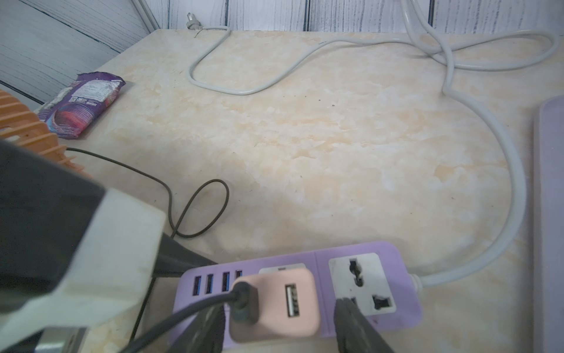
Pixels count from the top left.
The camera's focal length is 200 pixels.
Question: which way should the lavender power strip @ (404, 318) move sideways to be horizontally centered in the image? pick one please.
A) right
B) left
Answer: B

Question: Looking at this image, is the beige-pink plug @ (288, 305) placed to the right or the left of the lavender power strip @ (404, 318)?
A) right
B) left
Answer: B

